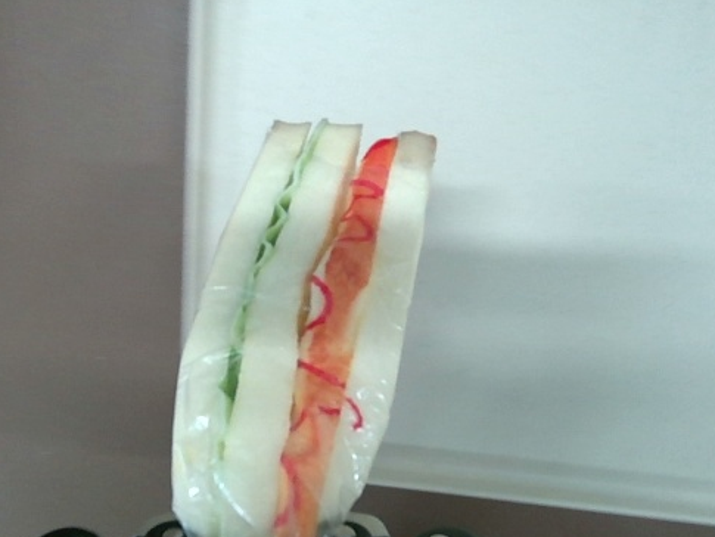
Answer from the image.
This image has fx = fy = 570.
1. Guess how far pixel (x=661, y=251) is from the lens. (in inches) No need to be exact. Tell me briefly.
The distance from the camera to pixel (x=661, y=251) is 11 in.
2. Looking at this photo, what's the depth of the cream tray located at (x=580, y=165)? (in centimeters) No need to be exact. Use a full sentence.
Along the camera's viewing axis, the cream tray located at (x=580, y=165) is 26 cm out.
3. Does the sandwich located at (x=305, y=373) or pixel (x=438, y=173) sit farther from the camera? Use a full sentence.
Given the sandwich located at (x=305, y=373) and pixel (x=438, y=173), the farther one from the lens is pixel (x=438, y=173).
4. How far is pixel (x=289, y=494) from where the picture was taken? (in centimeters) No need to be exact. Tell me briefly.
The depth of pixel (x=289, y=494) is 11 cm.
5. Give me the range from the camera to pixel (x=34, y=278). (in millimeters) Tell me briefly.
The depth of pixel (x=34, y=278) is 280 mm.
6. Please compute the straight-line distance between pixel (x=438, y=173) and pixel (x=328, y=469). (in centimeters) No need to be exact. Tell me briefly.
distance from pixel (x=438, y=173) to pixel (x=328, y=469) is roughly 18 cm
